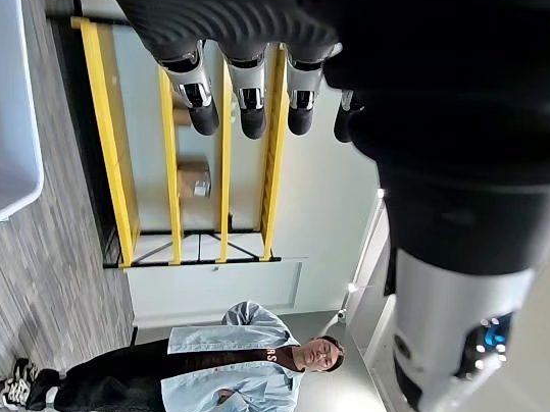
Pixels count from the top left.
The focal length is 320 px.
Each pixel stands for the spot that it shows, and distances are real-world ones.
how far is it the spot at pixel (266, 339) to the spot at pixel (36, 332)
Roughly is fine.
3 feet.
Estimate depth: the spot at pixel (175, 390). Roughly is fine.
4 feet.
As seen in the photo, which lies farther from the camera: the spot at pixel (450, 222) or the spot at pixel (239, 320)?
The spot at pixel (239, 320).
